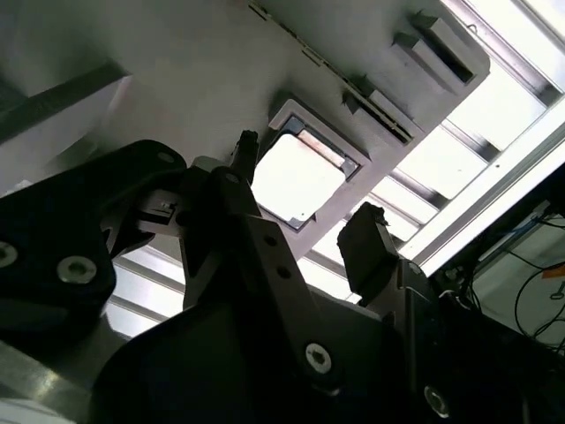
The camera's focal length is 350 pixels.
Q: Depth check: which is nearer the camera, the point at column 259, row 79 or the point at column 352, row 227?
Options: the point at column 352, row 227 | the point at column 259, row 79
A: the point at column 352, row 227
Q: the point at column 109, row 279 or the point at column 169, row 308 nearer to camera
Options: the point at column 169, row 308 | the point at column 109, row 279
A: the point at column 109, row 279
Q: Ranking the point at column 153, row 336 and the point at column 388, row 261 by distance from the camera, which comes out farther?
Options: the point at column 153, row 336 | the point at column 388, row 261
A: the point at column 388, row 261
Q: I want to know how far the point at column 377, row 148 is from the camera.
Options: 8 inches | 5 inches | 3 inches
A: 8 inches
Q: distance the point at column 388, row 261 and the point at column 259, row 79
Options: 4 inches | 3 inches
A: 4 inches
